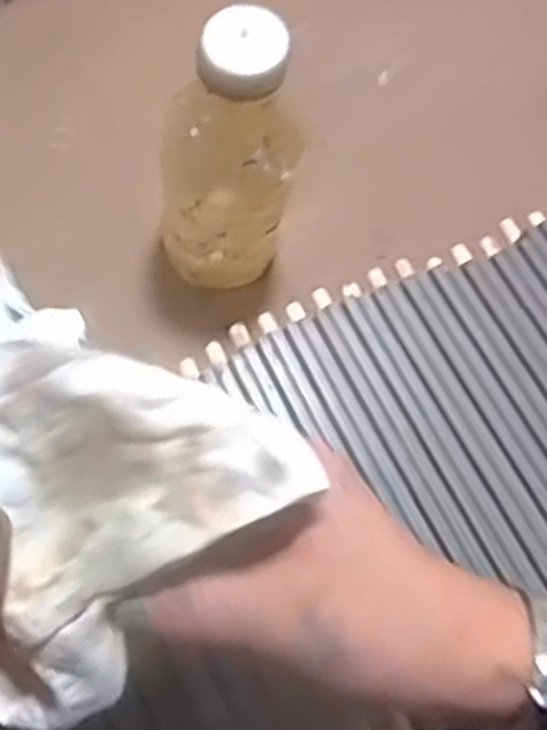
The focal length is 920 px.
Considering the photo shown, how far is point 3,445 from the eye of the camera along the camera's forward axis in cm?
28.8

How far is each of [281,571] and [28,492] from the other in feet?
0.267

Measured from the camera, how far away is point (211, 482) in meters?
0.295

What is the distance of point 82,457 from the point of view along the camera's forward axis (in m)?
0.294

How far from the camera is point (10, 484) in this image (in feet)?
0.955

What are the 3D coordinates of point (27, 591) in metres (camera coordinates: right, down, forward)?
(-0.078, 0.069, 0.297)

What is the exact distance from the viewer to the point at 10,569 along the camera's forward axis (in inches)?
11.63

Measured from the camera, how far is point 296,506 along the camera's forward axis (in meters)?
0.302

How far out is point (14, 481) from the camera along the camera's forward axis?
0.291 metres

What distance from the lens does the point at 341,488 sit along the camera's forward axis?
0.316 m

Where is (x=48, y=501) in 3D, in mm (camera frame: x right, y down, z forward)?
(-72, 42, 297)

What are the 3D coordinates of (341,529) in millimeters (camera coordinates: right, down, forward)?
(20, 49, 305)

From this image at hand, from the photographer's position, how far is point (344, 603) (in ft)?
0.966

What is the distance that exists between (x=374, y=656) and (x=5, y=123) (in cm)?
43.8
